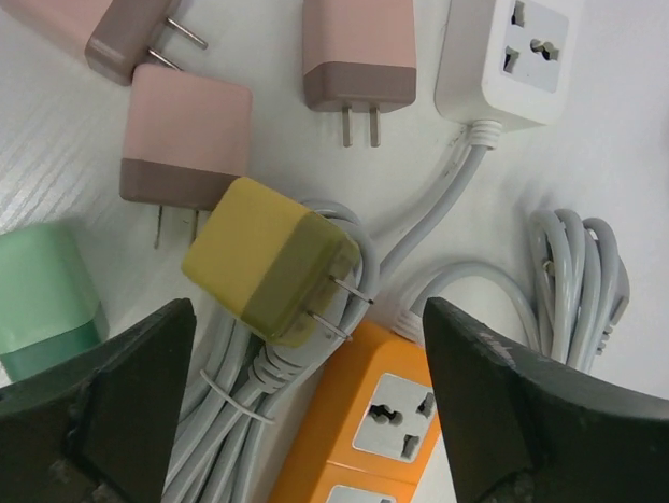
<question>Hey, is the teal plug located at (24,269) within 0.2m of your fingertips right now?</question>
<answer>Yes</answer>
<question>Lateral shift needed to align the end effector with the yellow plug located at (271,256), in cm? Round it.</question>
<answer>Left 1cm</answer>
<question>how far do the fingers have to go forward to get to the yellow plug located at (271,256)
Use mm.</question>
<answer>7mm</answer>
